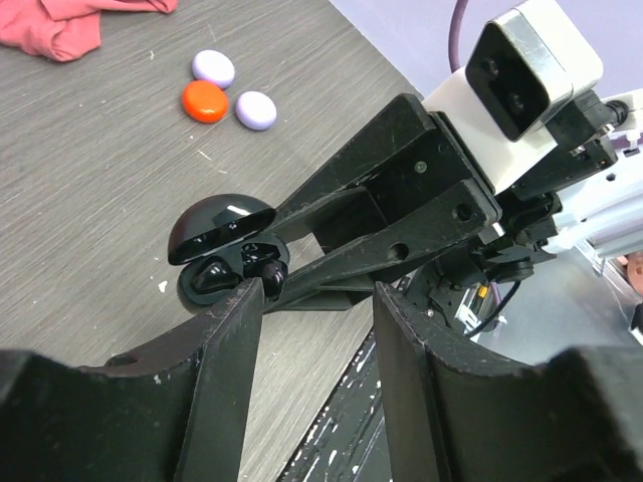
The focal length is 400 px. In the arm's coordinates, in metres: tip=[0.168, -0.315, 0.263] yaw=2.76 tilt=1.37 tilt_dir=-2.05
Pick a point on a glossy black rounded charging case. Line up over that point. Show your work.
Glossy black rounded charging case: pixel (217, 238)
Spot straight below the gripper: (281, 312)
Offset right in the image ≈ -0.037 m
Offset up in the image ≈ 0.017 m
Image right, in the arm's axes = (cos(yaw), sin(yaw)) = (cos(2.76), sin(2.76)) = (-0.928, 0.372)
Image up, in the arm's axes = (-sin(yaw), cos(yaw)) = (-0.372, -0.928)
Move = offset right · image right + offset up · image up = -0.037 · (-0.928, 0.372) + 0.017 · (-0.372, -0.928) = (0.028, -0.030) m
Goal = tip + move = (0.168, -0.315) + (0.028, -0.030) = (0.196, -0.345) m
Distance to move = √(0.028² + (-0.030)²) = 0.041 m
Lined up already (within 0.02 m)? 0.041 ≥ 0.02, so no
